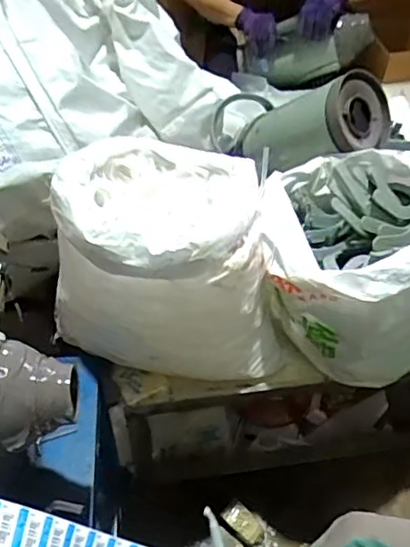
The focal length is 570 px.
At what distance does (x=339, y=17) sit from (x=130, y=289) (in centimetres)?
126.4

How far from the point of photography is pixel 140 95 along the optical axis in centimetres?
129.0

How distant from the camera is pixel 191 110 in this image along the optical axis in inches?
51.24

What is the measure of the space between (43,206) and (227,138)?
1.708 ft

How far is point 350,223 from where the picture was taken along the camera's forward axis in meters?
1.086

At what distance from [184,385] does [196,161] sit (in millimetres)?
425

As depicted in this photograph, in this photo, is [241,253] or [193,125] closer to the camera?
[241,253]

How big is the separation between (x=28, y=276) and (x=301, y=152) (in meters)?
0.704

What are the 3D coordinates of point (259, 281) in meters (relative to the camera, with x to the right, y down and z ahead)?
(0.096, 0.018, 1.015)

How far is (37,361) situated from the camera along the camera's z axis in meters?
0.740

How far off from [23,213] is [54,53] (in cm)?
30.6

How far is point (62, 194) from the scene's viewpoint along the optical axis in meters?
0.917

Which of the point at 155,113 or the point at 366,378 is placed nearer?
the point at 366,378

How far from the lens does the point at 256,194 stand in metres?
1.062

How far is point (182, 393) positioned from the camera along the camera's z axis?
1125 mm

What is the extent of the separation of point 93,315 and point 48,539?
0.558 meters

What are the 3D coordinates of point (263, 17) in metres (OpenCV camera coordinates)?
(0.172, -0.744, 1.819)

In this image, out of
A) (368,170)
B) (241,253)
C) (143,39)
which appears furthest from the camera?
(143,39)

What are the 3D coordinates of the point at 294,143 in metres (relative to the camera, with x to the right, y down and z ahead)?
(0.204, -0.290, 1.366)

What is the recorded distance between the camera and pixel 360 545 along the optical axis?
342 mm

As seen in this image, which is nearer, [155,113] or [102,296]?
[102,296]

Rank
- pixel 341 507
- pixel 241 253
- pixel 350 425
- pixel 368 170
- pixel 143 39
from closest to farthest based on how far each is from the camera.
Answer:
pixel 241 253 < pixel 368 170 < pixel 143 39 < pixel 341 507 < pixel 350 425

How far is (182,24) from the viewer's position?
188.1cm
